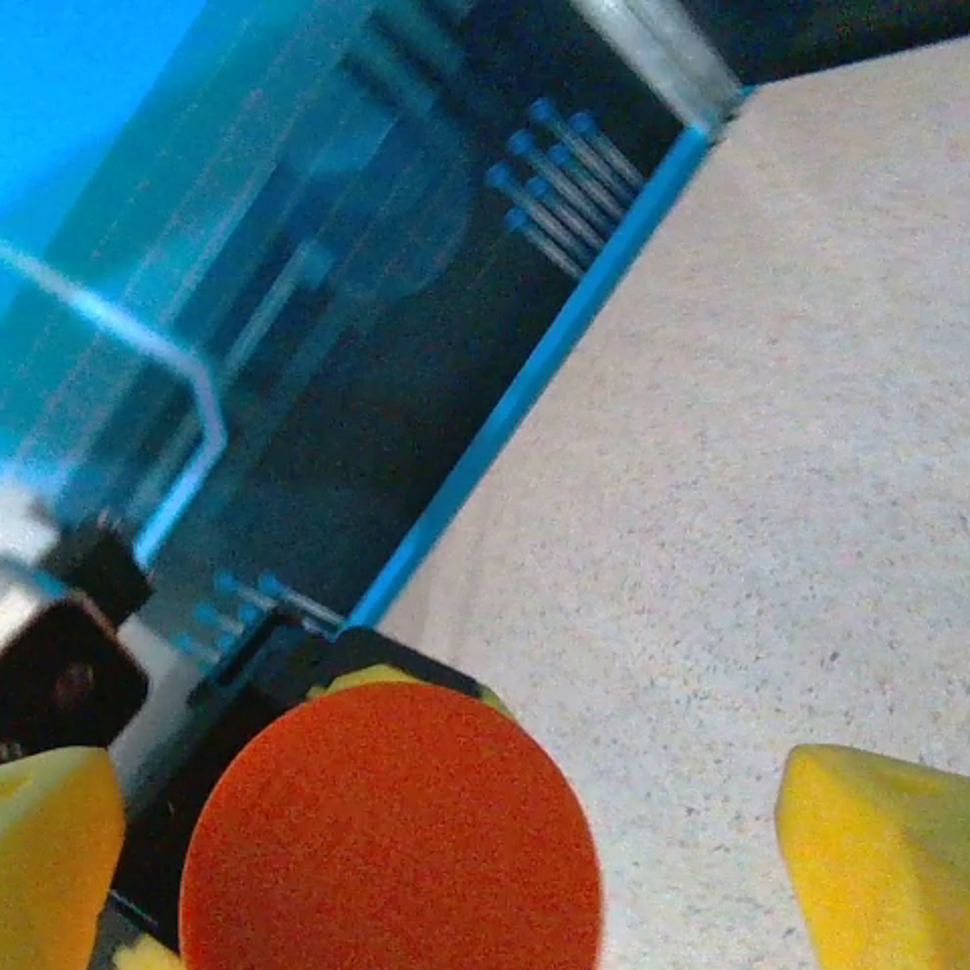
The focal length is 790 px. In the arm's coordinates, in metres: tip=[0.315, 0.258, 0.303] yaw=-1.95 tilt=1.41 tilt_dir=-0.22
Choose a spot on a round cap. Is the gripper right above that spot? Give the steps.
Round cap: at (389, 833)
Going straight down, the gripper lands at: (447, 786)
Error right in the picture ~ -0.005 m
Error up in the picture ~ -0.006 m
Picture right, in the arm's axes = (cos(yaw), sin(yaw)) = (cos(-1.95), sin(-1.95)) = (-0.370, -0.929)
Picture up, in the arm's axes = (-sin(yaw), cos(yaw)) = (0.929, -0.370)
Move = error right * picture right + error up * picture up = -0.005 * (-0.370, -0.929) + (-0.006) * (0.929, -0.370) = (-0.004, 0.007) m
Goal = tip + move = (0.315, 0.258) + (-0.004, 0.007) = (0.311, 0.265) m
Distance to move = sqrt((-0.004)**2 + 0.007**2) = 0.008 m
Lined up (within 0.02 m)? 0.008 < 0.02, so yes
